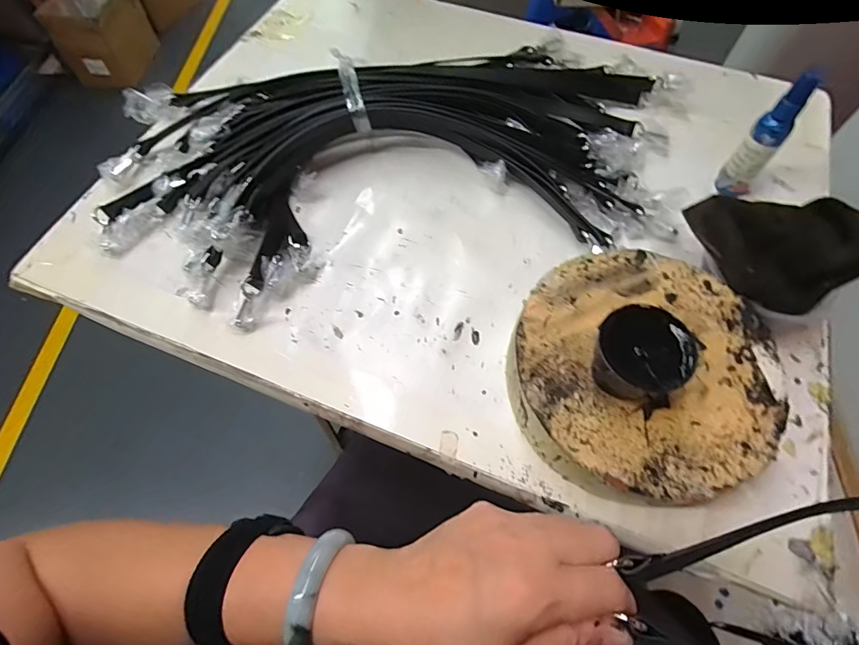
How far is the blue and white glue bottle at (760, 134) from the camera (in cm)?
44.3
